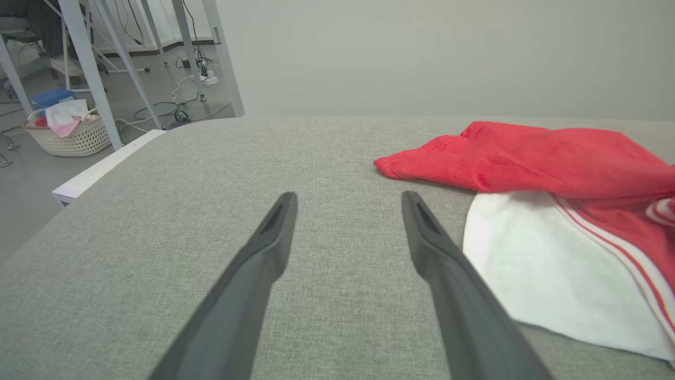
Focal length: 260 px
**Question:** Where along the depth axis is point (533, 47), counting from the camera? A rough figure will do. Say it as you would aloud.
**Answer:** Five hundred twenty-nine millimetres.

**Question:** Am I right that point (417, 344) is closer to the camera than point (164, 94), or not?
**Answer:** Yes.

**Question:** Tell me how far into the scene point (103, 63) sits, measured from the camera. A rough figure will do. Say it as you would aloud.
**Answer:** Two thousand one hundred fourteen millimetres.

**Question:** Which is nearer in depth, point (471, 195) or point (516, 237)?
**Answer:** Point (516, 237).

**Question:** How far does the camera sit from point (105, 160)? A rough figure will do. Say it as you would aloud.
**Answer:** Seven hundred four millimetres.

